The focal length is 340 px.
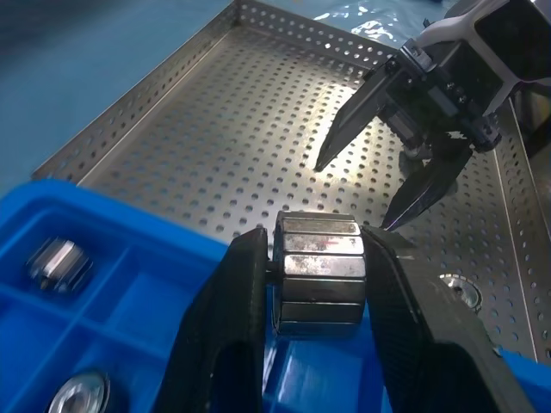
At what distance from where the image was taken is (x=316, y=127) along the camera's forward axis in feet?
1.257

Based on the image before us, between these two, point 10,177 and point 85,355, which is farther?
point 10,177

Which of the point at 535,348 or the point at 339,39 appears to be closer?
the point at 535,348

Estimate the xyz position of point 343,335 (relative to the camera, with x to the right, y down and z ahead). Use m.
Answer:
(0.018, 0.035, 0.092)

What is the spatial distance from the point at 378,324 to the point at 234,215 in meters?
0.219

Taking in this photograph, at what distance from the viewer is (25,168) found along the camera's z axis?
0.868 ft

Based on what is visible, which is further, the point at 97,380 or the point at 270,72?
the point at 270,72

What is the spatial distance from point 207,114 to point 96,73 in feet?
0.428

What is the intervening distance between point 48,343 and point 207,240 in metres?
0.102

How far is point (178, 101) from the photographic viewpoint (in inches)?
13.95

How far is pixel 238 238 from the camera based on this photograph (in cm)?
8.7

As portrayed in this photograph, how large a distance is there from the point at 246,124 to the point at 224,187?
0.088m

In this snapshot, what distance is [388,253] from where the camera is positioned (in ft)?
0.260

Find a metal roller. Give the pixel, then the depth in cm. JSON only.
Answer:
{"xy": [319, 270], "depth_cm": 8.6}

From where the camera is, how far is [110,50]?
1.265 feet

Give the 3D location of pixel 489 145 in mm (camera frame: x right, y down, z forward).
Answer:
(123, -37, 196)

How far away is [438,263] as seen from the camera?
29.9 centimetres

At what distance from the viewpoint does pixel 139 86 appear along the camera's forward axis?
0.319 meters
